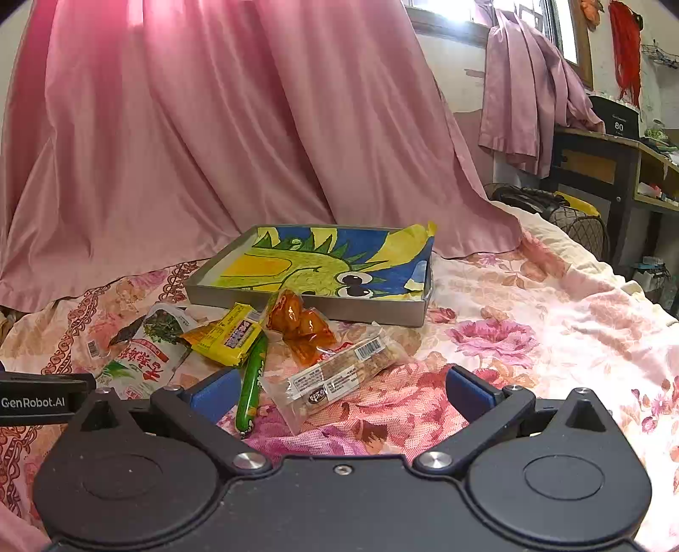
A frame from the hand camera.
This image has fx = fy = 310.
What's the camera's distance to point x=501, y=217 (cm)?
Roughly 53.5 centimetres.

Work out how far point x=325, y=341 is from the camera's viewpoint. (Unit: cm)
About 36.4 centimetres.

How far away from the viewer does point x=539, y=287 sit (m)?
Maybe 0.441 metres.

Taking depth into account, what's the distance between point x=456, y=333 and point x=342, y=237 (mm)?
Around 313 millimetres.

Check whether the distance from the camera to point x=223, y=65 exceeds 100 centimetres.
No

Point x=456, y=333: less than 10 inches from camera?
No

